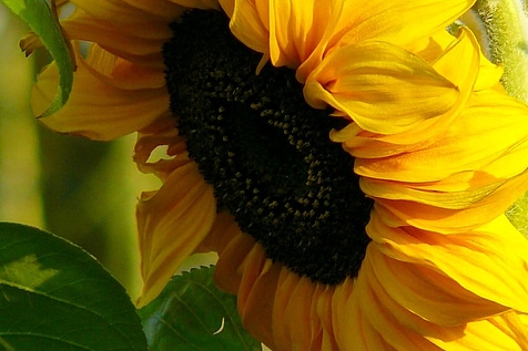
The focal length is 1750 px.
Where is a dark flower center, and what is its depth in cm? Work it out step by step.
Position in the image: (265, 150)
Edges: (176, 21), (352, 274)
Apparent size = √((352 - 176)² + (274 - 21)²) = 308 px
Actual size ≈ 8.7 cm
Depth = focal length × actual size / apparent size = 1750 × 8.7 / 308 = 49.4 cm
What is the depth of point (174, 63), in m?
0.51
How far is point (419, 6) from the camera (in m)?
0.43
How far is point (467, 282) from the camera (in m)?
0.44
